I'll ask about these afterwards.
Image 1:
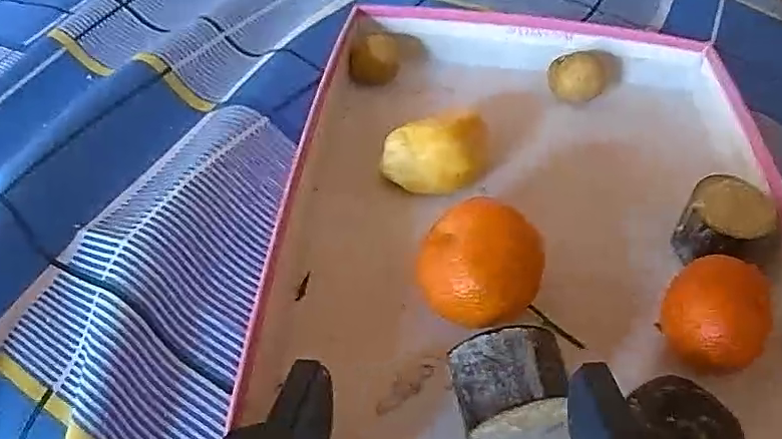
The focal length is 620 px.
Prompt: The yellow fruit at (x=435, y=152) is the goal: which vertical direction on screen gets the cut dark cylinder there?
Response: Up.

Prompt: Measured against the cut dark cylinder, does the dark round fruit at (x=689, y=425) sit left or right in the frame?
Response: Right.

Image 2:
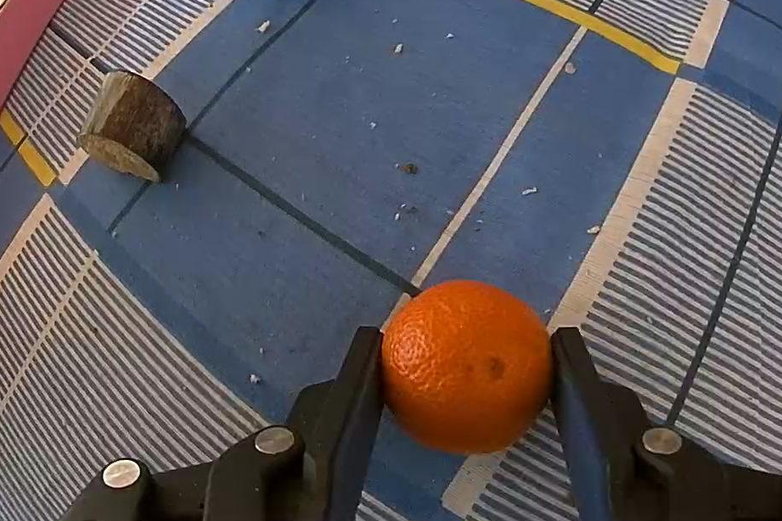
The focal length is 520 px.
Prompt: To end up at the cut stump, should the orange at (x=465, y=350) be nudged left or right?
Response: Left.

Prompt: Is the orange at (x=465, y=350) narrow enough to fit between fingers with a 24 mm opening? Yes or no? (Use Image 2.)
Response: No.

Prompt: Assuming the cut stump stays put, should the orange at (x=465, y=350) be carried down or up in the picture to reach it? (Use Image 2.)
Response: Up.

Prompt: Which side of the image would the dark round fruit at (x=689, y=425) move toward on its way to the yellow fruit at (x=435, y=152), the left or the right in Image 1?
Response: Left.

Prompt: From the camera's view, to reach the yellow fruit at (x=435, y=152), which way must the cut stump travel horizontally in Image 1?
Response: Left.

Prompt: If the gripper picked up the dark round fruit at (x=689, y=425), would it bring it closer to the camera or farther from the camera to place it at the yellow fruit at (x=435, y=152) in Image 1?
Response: Farther.

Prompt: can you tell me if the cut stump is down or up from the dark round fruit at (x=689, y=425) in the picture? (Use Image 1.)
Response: Up.

